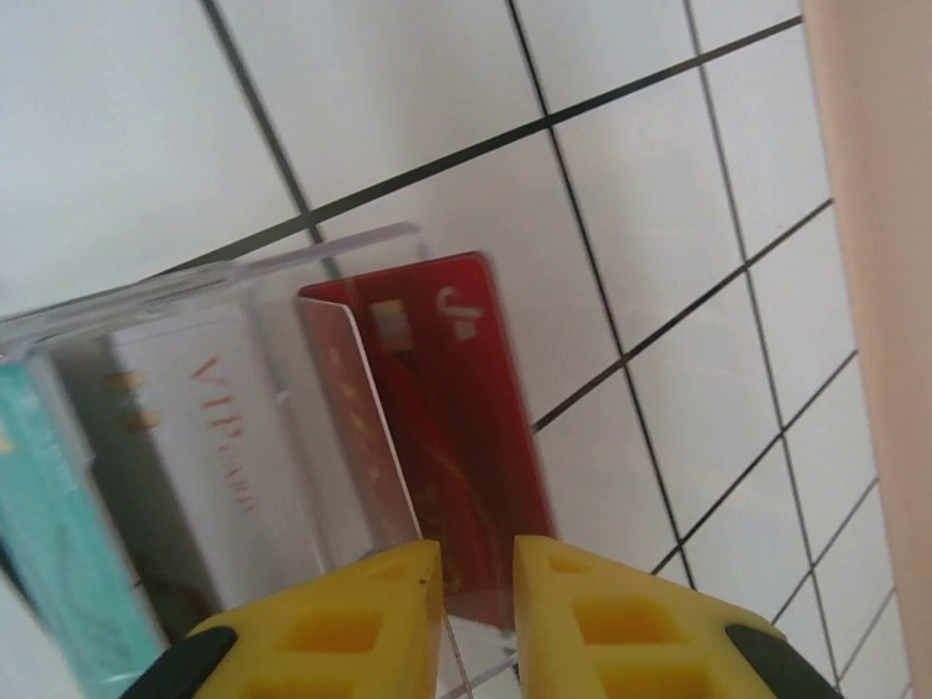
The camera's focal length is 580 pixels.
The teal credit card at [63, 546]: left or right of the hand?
left
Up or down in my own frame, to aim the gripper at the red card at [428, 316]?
up
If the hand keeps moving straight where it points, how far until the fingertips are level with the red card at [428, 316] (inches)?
1.5 inches
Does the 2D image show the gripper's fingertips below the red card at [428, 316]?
yes
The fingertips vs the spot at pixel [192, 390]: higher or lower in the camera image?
lower
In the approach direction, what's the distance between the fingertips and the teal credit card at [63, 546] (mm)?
6 millimeters
